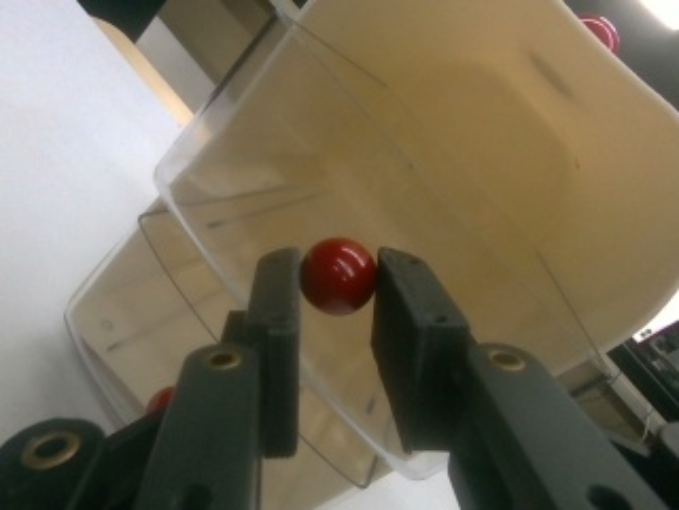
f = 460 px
Question: what is distance of the point at <155, 115> to the camera
(in centimeters) Return JSON.
Answer: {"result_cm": 40.8}

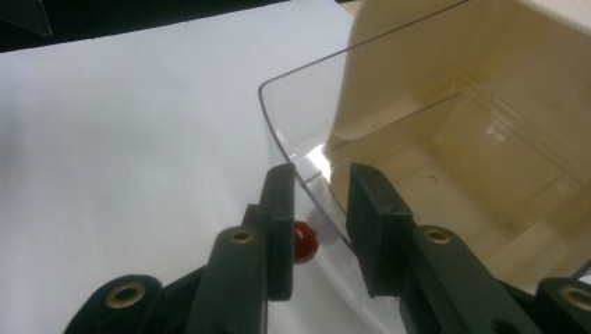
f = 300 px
Question: what is distance of the point at <243, 291> to the camera
(in centimeters) Return JSON.
Answer: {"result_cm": 5.2}

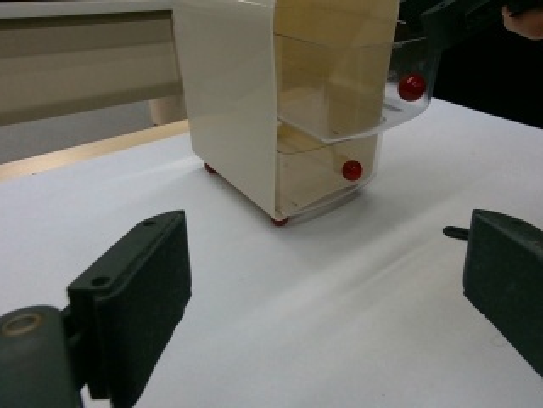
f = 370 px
Question: what is distance of the point at <175, 204> to the camera
(in centimeters) Return JSON.
Answer: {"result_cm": 37.2}

